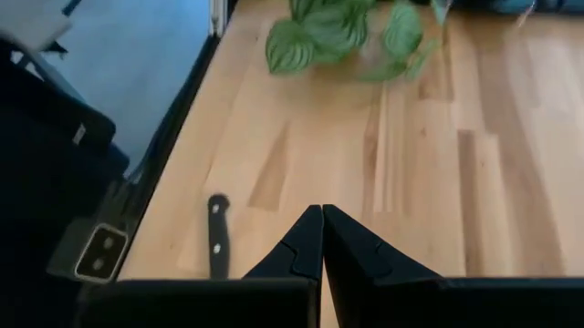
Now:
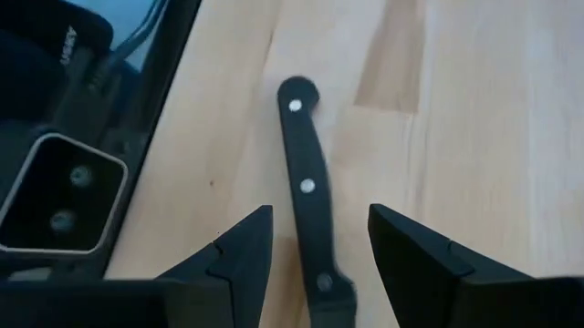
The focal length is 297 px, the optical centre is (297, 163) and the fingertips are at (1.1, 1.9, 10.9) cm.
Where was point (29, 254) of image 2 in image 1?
[84, 279]
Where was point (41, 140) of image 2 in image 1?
[97, 229]
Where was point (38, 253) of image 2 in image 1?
[87, 279]
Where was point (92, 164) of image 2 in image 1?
[113, 237]
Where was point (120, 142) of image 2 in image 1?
[124, 223]
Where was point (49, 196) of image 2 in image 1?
[95, 252]
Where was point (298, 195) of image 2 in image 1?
[212, 254]
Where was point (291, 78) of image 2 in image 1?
[214, 195]
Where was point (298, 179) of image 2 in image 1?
[213, 245]
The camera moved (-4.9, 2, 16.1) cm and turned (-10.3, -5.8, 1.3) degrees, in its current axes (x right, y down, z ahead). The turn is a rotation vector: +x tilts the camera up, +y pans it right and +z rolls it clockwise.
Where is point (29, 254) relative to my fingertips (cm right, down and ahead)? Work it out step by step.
Same point in image 1: (84, 279)
Lens distortion: small
With the camera's turn undone = (84, 279) rotated by (10.3, 5.8, -1.3) degrees = (137, 220)
Parallax in x = 137 - 29 = 108 px
Pixels from centre = 137 - 297 = -160 px
Depth = (focal length * move right - pixels from centre * move ahead) / parallax = (297 * (-4.9) - (-160) * 16.1) / 108 = (-1455.3 - (-2576)) / 108 = 1120.7 / 108 = 10.4 cm
Right of the camera = (x - centre x) * depth / focal length = (29 - 297) * 10.4 / 297 = -9.4 cm
Down from the camera = (y - centre y) * depth / focal length = (254 - 163) * 10.4 / 297 = 3.2 cm
From the fingertips = (right, down, depth) - fingertips = (-9.4, 3.2, 10.4) - (1.1, 1.9, 10.9) = (-10.5, 1.3, -0.5) cm
Would closing now pinch that exact spot? no
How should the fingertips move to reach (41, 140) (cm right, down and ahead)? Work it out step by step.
Same point in image 1: (97, 229)
Lens distortion: small
With the camera's turn undone = (97, 229) rotated by (10.3, 5.8, -1.3) degrees = (143, 176)
Parallax in x = 143 - 41 = 102 px
Pixels from centre = 143 - 297 = -154 px
Depth = (focal length * move right - pixels from centre * move ahead) / parallax = (297 * (-4.9) - (-154) * 16.1) / 102 = (-1455.3 - (-2479.4)) / 102 = 1024.1 / 102 = 10.0 cm
Right of the camera: about -8.8 cm
Down from the camera: about -0.8 cm
From the fingertips = (right, down, depth) - fingertips = (-8.8, -0.8, 10.0) - (1.1, 1.9, 10.9) = (-9.9, -2.7, -0.9) cm
Would closing now pinch that exact spot? no
